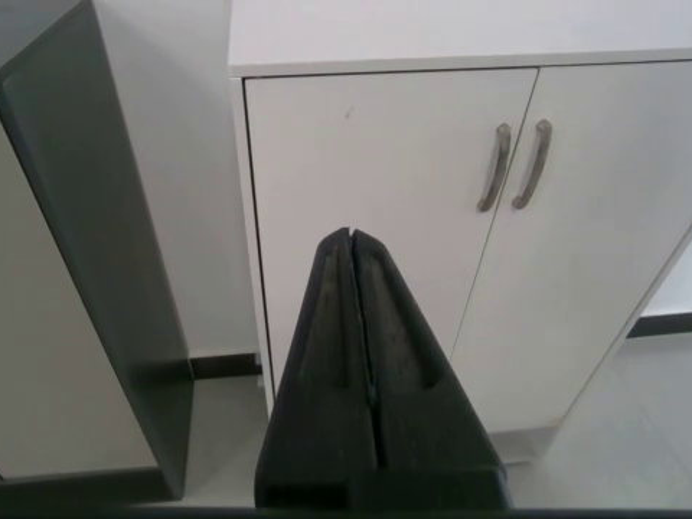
- Calculate the distance from the surface at (639, 35) to the surface at (552, 205). Measure in centimeters. Reply in plain English.
- The vector from the surface at (639, 35) to the surface at (552, 205) has a length of 19.1cm.
- Let me know how far beyond the surface at (552, 205) the surface at (121, 428) sits along the viewing direction. Measure in centimeters. Reply in plain English.
- The front-to-back separation from the surface at (552, 205) back to the surface at (121, 428) is 13.1cm.
- is the surface at (639, 35) more distant from the lens than the surface at (103, 52)
True or false?
- False.
- Give the depth of the surface at (684, 453) relative to the camera. Measure in centimeters. Reply in plain English.
- From where the picture was taken, the surface at (684, 453) is about 106.1cm away.
